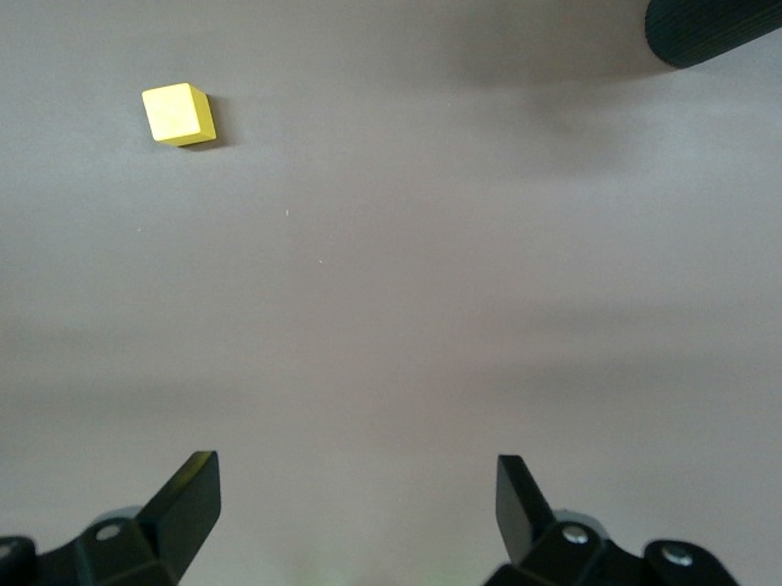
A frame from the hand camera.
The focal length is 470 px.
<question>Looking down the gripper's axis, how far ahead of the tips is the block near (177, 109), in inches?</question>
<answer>Approximately 13.2 inches.</answer>
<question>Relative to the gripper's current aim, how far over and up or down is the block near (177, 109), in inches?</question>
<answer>8.0 inches to the left / 8.2 inches up.</answer>
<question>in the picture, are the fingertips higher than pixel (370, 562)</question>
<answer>Yes.</answer>
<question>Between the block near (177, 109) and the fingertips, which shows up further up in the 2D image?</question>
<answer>The block near (177, 109).</answer>
